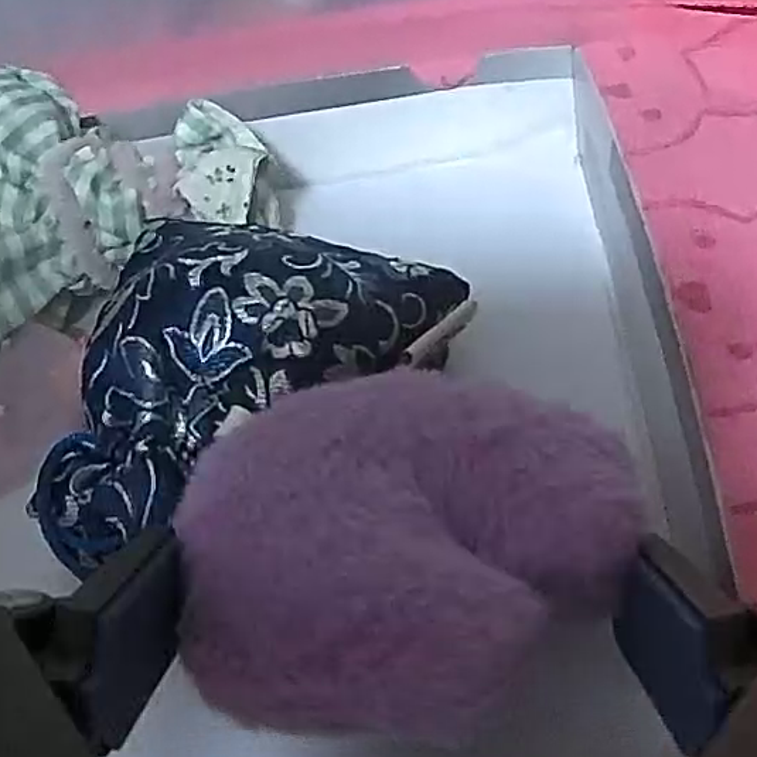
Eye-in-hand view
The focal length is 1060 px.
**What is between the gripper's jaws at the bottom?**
It is a fuzzy, rounded object that looks like a plush.

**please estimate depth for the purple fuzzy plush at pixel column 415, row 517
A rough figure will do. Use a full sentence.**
The camera is separated from the purple fuzzy plush at pixel column 415, row 517 by 13 cm.

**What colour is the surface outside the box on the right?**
The surface is pink.

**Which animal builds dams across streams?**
A beaver

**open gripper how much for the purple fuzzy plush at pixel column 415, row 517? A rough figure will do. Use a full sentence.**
The purple fuzzy plush at pixel column 415, row 517 is roughly 6 cm across.

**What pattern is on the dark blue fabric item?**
Flowers and swirling vines

